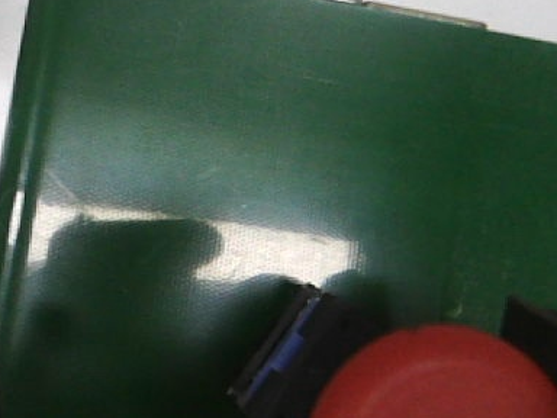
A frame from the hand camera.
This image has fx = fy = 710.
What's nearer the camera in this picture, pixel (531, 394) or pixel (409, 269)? pixel (531, 394)
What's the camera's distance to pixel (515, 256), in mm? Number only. 179
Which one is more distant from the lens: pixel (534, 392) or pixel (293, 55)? pixel (293, 55)
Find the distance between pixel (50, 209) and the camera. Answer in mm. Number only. 163
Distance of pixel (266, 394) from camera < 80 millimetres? nope
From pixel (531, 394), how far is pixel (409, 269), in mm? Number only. 76
